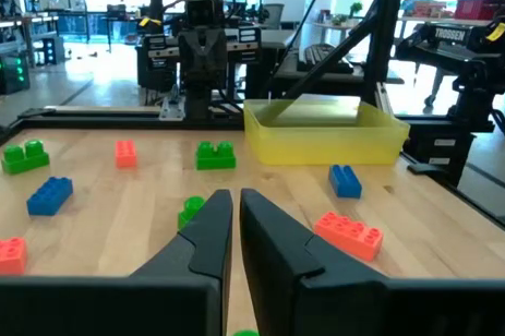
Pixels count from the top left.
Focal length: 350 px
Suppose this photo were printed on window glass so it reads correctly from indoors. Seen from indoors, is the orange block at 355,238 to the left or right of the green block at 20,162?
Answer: Right.
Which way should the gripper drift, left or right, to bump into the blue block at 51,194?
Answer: Left.
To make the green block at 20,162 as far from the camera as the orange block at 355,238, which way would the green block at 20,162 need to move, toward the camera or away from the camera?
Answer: Toward the camera.
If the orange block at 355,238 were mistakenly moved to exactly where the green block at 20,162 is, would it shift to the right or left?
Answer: Left.
